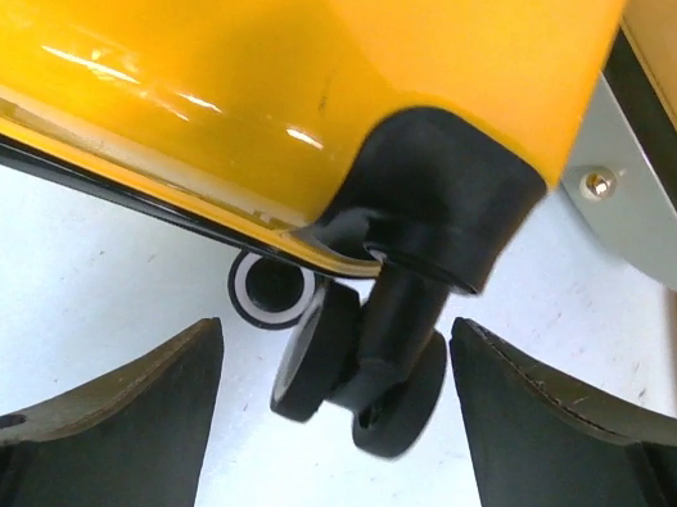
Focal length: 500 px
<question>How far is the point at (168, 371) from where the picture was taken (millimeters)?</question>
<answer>103 millimeters</answer>
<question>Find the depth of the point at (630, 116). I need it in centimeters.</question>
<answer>32 centimeters</answer>
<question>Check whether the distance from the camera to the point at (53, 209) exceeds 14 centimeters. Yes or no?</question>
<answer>yes</answer>
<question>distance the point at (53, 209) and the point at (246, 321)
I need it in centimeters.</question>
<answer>14 centimeters</answer>
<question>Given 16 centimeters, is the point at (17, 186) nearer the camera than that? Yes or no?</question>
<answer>no</answer>
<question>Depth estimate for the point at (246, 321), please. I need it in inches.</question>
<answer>13 inches</answer>
